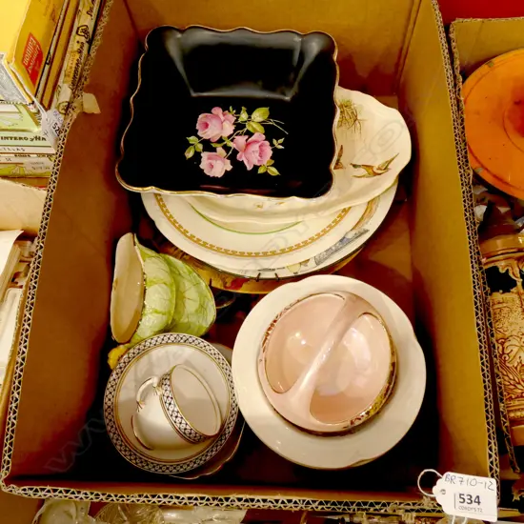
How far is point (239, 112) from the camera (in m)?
0.567
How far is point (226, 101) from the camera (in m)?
0.567
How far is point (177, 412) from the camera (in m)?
0.459
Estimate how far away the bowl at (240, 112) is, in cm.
59.4
